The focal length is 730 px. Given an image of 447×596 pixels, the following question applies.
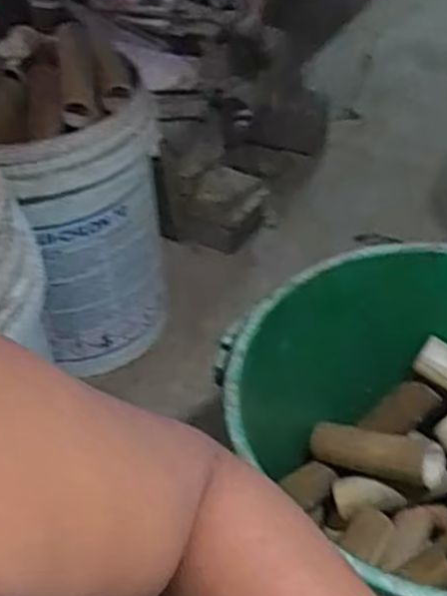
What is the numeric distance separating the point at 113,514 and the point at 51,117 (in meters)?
1.045

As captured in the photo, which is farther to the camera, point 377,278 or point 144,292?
point 144,292

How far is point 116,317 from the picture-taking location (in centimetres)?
137.0

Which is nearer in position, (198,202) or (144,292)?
(144,292)

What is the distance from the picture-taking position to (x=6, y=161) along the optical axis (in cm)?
105.3

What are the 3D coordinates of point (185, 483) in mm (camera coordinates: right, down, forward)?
(-18, 87, 340)

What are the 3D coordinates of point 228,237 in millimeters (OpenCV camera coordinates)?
(14, -137, 1691)

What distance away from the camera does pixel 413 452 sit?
2.951 ft

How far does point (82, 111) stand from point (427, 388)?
678mm

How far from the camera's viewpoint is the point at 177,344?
1537 millimetres

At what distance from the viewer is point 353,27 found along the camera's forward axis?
2.418 metres

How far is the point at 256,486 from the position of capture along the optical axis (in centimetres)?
36.6

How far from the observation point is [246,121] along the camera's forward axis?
1.622 m

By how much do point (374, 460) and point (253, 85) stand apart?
3.386ft

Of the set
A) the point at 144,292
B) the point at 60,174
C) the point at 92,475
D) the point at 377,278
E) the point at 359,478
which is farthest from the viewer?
the point at 144,292

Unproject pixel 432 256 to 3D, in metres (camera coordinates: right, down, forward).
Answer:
(0.241, -0.048, 0.836)

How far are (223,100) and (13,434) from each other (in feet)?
4.487

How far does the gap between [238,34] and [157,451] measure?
1384mm

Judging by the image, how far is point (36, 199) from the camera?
1107mm

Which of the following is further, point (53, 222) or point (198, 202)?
point (198, 202)

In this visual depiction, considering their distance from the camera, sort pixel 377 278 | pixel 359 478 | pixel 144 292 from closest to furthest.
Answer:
pixel 377 278, pixel 359 478, pixel 144 292

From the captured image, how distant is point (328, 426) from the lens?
966 millimetres

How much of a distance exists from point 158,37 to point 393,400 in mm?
1376
